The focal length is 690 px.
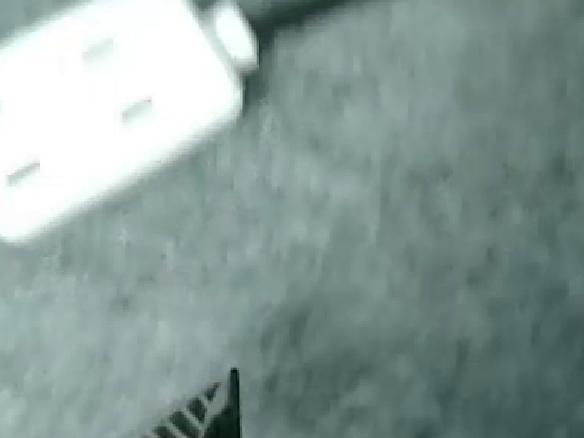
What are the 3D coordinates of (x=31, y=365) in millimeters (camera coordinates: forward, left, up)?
(138, 53, -30)

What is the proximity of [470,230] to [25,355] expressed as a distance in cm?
9.4

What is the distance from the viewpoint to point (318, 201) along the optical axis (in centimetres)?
14.0

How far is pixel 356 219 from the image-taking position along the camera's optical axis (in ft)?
0.46

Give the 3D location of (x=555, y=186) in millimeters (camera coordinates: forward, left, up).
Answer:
(142, -55, 7)

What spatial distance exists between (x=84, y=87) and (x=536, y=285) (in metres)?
0.10

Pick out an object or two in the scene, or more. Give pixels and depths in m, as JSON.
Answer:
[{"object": "white outlet sockets", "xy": [87, 107], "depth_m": 0.118}]

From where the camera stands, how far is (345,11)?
0.14 m

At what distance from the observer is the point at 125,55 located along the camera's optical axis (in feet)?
0.39

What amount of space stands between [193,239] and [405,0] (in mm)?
64

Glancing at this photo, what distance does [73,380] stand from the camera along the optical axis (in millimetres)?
138

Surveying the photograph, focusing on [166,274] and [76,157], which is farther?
[166,274]

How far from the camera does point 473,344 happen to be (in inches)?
5.56

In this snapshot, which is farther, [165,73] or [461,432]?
[461,432]

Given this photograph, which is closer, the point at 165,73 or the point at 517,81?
the point at 165,73

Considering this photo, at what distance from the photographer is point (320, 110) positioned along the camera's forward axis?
141 mm

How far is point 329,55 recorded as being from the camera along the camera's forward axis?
14.1 centimetres

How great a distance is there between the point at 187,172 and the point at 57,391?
0.170 ft
